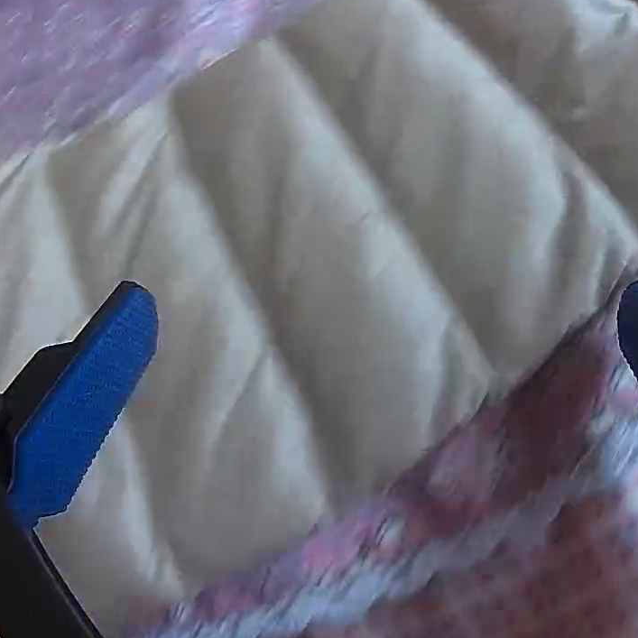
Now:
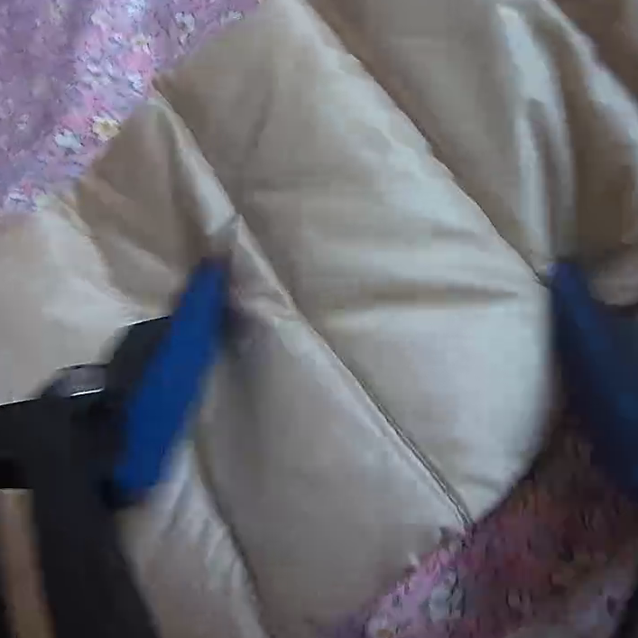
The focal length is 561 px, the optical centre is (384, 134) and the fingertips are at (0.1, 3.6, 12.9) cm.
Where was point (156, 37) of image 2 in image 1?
out of view
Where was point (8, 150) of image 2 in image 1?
[99, 71]
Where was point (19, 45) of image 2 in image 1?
out of view
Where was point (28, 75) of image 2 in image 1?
[119, 8]
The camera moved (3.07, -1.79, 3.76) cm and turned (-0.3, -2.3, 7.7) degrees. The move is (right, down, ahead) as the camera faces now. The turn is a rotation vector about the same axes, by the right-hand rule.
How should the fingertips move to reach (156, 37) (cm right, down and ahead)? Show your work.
In image 1: out of view, so can't triangulate
Estimated depth: about 17.7 cm
Right of the camera: about -7.7 cm
Down from the camera: about -3.3 cm
Offset = (right, down, depth) - fingertips = (-7.7, -3.3, 17.7) - (0.1, 3.6, 12.9) = (-7.8, -6.9, 4.8) cm
Between the fingers? no
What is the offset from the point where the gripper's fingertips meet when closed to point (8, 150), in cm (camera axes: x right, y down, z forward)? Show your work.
In image 1: (99, 71)
Lens distortion: too large to triangulate
Estimated depth: about 17.6 cm
Right of the camera: about -14.1 cm
Down from the camera: about 0.6 cm
Offset = (right, down, depth) - fingertips = (-14.1, 0.6, 17.6) - (0.1, 3.6, 12.9) = (-14.2, -3.0, 4.7) cm
Between the fingers? no
